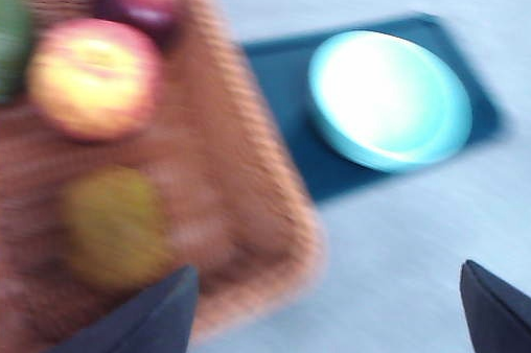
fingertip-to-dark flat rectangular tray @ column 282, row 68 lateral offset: 0.044 m left
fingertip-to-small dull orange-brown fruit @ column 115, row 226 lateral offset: 0.118 m left
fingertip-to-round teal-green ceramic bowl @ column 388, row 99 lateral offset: 0.050 m right
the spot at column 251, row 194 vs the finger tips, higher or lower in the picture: higher
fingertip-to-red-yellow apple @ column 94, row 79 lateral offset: 0.137 m left
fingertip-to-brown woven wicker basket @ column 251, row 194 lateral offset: 0.054 m left
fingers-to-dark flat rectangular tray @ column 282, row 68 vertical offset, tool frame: 0.002 m up
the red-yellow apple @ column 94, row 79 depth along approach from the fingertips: 0.169 m
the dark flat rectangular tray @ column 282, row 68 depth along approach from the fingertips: 0.318 m
